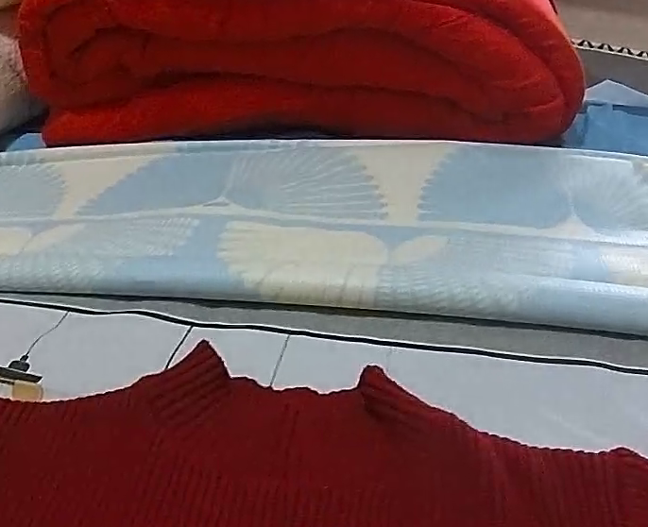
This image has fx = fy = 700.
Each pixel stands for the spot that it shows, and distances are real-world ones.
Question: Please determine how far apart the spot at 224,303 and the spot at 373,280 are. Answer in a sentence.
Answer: The distance of the spot at 224,303 from the spot at 373,280 is about 106 mm.

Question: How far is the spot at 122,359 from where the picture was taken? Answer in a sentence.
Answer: The photo places the spot at 122,359 at a depth of 448 mm.

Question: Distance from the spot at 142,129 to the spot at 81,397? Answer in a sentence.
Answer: A straight line from the spot at 81,397 to the spot at 142,129 would be 421 mm long.

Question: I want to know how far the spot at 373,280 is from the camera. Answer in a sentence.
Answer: The estimated depth of the spot at 373,280 from the camera is 487 mm.

